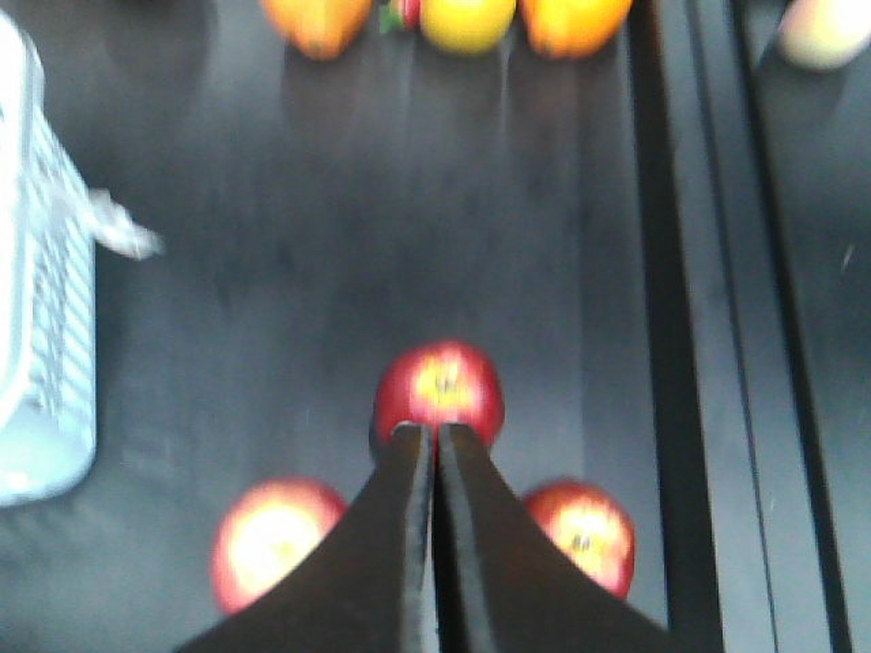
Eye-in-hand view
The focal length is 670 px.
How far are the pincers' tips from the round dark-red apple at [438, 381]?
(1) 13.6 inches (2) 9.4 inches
(2) 9.4 inches
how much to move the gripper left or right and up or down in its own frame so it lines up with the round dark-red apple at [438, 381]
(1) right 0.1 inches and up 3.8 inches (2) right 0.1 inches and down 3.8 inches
(2) right 0.1 inches and down 3.8 inches
